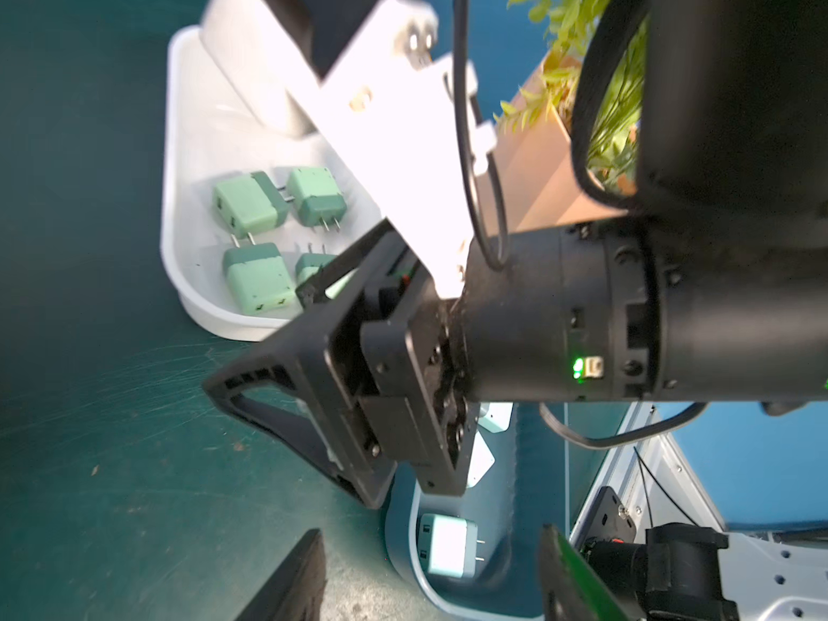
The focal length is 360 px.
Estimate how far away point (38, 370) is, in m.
0.210
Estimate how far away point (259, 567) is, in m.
0.238
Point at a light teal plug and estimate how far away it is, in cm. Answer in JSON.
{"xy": [258, 279], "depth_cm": 27.6}
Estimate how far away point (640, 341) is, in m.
0.089
